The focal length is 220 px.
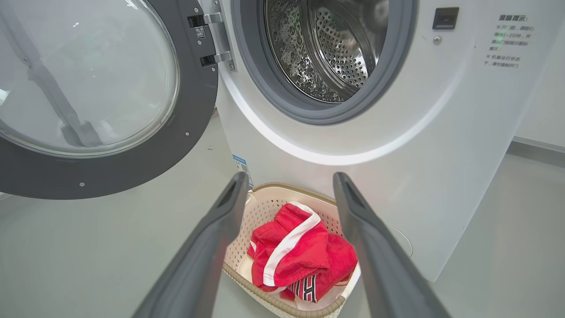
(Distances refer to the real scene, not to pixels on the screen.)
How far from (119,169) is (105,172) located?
0.023 metres

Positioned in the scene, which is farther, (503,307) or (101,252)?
(101,252)

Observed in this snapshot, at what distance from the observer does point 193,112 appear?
0.454 meters

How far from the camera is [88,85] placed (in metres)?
0.335

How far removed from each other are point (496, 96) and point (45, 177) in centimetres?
63.2

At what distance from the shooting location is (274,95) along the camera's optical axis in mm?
414

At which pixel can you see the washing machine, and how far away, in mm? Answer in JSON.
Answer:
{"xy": [397, 132], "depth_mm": 304}

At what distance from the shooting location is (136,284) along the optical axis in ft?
1.646

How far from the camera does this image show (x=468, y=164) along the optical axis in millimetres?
252

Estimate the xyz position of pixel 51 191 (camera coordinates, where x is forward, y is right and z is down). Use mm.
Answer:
(364, -396, 58)

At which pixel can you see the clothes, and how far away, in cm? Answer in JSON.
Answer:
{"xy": [296, 251], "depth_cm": 37.4}

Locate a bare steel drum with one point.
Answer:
(335, 49)

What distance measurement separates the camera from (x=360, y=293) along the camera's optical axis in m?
0.416

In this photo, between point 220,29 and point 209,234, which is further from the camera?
point 220,29

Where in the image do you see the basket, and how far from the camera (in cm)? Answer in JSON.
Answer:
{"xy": [265, 212], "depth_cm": 54.1}

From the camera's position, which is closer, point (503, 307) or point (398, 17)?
point (398, 17)

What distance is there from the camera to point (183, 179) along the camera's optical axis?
0.837m

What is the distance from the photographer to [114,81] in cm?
35.3

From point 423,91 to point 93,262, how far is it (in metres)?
0.827

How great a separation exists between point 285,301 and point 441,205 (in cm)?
30.0

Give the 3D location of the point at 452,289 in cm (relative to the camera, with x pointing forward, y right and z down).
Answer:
(39.7, 33.1, 25.2)
